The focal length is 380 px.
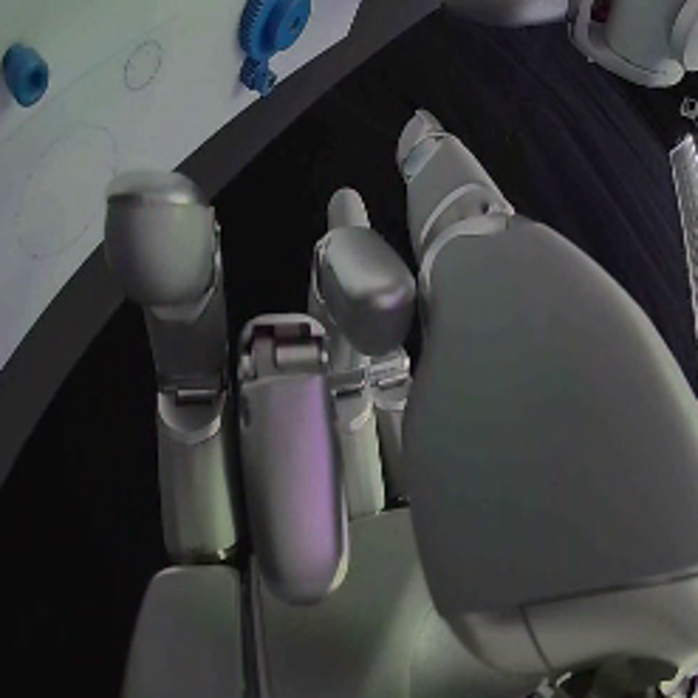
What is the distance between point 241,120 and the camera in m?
0.312

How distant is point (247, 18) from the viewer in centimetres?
19.5

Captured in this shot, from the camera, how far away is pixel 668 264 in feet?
5.001

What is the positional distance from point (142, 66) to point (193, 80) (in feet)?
0.158

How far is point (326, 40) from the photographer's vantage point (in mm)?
328

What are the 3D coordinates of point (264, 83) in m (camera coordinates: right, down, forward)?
(-0.066, -0.144, 0.240)

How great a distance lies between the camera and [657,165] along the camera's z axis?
1824 mm

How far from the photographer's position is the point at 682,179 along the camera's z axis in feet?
6.333

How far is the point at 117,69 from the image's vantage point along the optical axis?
0.144m

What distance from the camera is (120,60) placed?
0.142 metres

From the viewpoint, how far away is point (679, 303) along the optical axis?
1518mm

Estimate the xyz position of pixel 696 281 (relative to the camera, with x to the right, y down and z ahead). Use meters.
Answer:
(2.090, -0.270, 1.650)

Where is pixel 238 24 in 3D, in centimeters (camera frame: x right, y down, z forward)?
(-7.7, -15.5, 20.0)

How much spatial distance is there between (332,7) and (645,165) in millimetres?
2362
